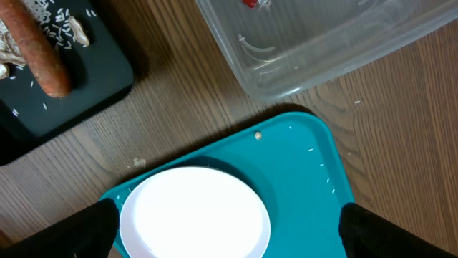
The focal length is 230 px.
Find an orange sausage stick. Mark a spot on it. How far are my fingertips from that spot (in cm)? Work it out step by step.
Where the fingertips would meet: at (228, 212), depth ≈ 9.5 cm
Orange sausage stick: at (39, 49), depth ≈ 21.3 cm
Ahead = object depth - fingertip depth = 21.3 - 9.5 = 11.8 cm
Right of the fingertips ≈ -17.6 cm
Down from the fingertips ≈ -10.8 cm
Straight-line distance = sqrt(ahead^2 + right^2 + down^2) = sqrt(11.8^2 + (-17.6)^2 + (-10.8)^2) = 23.8 cm
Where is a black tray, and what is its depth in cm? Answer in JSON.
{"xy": [94, 79], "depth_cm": 24.4}
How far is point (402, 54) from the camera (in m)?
0.250
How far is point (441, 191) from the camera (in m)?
0.311
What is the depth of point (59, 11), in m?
0.221
